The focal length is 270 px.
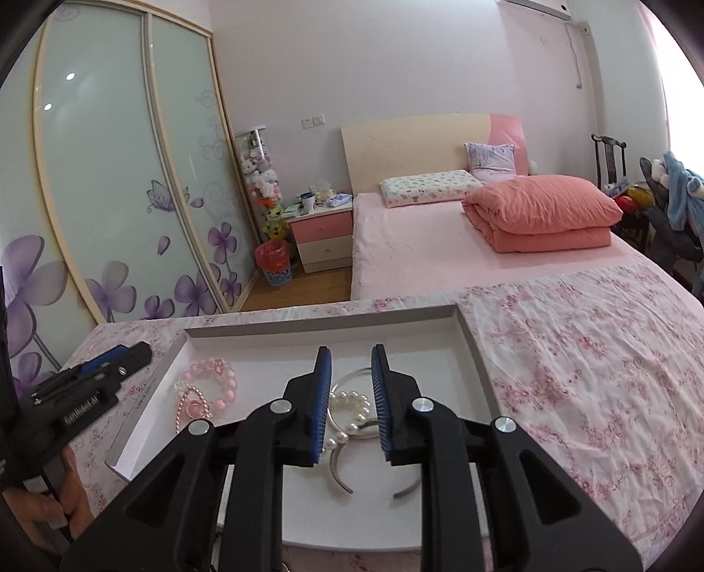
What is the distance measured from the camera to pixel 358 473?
156 mm

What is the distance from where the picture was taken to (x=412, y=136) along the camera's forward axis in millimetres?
1739

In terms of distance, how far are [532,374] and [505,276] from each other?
751mm

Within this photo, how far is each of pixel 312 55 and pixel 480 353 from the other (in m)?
2.229

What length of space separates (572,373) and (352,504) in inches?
8.38

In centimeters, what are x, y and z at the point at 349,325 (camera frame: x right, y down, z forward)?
(-0.2, 4.0, 26.8)

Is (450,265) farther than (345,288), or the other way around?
(345,288)

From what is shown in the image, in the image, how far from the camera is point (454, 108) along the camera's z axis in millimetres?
1653

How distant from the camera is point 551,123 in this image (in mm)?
1577

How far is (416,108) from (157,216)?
1864 millimetres

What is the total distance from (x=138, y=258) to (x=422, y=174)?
1.892 m

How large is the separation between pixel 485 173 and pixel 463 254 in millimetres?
1056

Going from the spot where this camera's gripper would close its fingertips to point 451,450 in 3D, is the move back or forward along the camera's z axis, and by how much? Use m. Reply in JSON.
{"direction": "back", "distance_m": 0.071}

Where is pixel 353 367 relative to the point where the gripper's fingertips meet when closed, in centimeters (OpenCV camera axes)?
(0.1, 4.0, 11.7)

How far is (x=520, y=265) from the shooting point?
0.859 meters

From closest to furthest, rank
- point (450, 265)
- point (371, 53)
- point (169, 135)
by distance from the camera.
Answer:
point (450, 265)
point (169, 135)
point (371, 53)

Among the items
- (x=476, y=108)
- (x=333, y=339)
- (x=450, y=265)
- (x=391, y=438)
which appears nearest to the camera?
(x=391, y=438)

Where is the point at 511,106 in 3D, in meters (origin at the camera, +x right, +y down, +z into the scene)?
(1.305, -1.464, 1.572)

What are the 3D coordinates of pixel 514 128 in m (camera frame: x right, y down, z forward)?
(1.297, -1.252, 1.602)

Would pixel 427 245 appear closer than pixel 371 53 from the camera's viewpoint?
Yes

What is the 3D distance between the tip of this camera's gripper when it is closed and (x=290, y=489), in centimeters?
11.9

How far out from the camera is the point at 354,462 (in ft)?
0.539

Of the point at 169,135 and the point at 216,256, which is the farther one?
the point at 216,256

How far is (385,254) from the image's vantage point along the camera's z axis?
1.112m

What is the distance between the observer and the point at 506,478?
0.154ft

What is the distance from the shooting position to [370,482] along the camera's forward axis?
14.9 cm

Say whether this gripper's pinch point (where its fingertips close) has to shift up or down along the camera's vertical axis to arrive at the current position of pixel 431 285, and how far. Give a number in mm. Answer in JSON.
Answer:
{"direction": "up", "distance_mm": 36}
